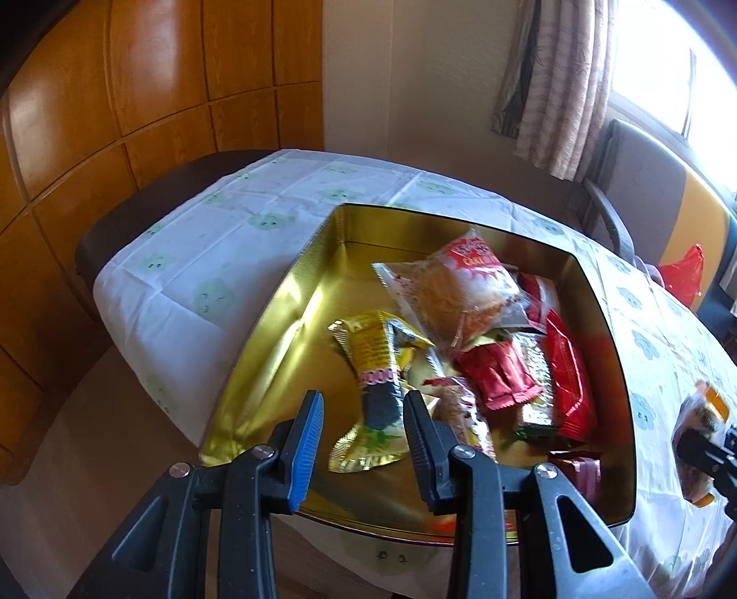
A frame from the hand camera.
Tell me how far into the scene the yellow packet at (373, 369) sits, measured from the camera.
Roughly 7 in from the viewpoint.
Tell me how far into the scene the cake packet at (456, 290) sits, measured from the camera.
Roughly 8 in from the viewpoint.
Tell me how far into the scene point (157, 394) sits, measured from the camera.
Roughly 8 in from the viewpoint.
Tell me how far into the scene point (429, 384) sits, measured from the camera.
Roughly 7 in from the viewpoint.
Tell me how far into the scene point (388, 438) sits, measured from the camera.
Roughly 6 in from the viewpoint.
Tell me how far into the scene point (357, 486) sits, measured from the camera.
Roughly 6 in from the viewpoint.
